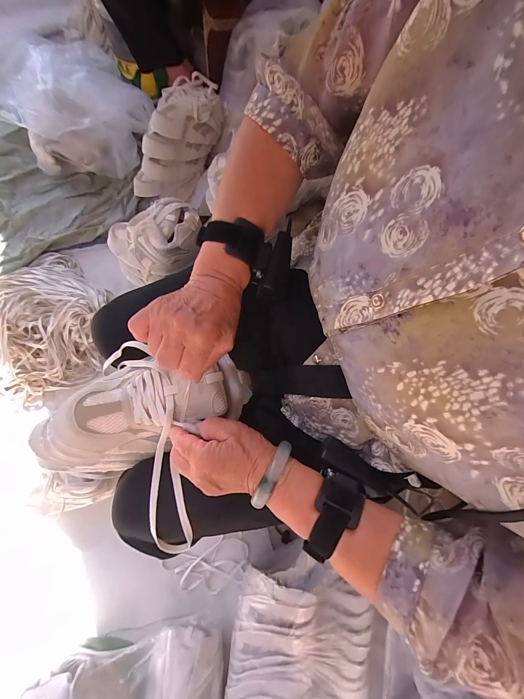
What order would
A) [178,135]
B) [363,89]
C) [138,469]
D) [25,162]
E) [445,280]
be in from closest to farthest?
[445,280], [363,89], [138,469], [178,135], [25,162]

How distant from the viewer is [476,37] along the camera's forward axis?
0.489 ft

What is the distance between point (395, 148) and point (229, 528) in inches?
16.07

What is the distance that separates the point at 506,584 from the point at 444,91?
0.959ft

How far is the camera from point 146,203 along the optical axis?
890 mm

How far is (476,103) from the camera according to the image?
15.1 cm

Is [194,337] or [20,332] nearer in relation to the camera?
[194,337]

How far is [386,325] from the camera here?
7.54 inches

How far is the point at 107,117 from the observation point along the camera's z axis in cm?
86.3

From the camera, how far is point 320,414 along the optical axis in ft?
1.011

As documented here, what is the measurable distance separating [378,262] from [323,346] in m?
0.102

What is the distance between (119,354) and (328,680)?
66.6 centimetres

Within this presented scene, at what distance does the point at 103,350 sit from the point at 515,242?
0.457 m

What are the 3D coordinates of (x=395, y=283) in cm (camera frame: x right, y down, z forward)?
(8.6, -4.2, 18.7)

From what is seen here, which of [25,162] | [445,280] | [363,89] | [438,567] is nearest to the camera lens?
[445,280]

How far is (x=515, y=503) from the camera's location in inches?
6.15

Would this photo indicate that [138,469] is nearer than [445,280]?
No

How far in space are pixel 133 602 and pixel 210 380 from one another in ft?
2.297

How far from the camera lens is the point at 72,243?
848 millimetres

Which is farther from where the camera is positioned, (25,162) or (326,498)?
(25,162)

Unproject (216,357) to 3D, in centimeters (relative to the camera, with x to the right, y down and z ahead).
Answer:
(-4.6, 0.8, 29.5)

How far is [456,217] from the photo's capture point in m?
0.164

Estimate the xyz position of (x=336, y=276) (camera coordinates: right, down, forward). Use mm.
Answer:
(59, -58, 230)
